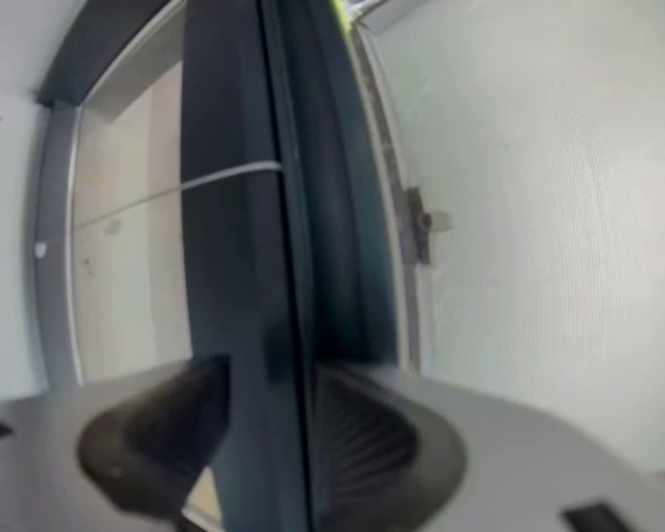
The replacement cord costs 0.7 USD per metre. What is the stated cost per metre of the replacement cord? The stated cost of the replacement cord is 0.7 USD per metre.
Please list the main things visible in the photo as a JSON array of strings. ["gripper fingers", "dark framed panel", "thin pale cord", "frosted or textured pale panel", "small metal latch-like fitting", "pale wall"]
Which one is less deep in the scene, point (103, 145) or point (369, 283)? Point (369, 283) is in front.
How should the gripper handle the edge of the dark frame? The gripper should close gently and squarely on the edge, moving it slowly while avoiding snagging the cord.
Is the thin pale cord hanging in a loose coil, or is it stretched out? The cord is stretched out across the dark frame.
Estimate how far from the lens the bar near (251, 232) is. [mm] Approximately 114 mm.
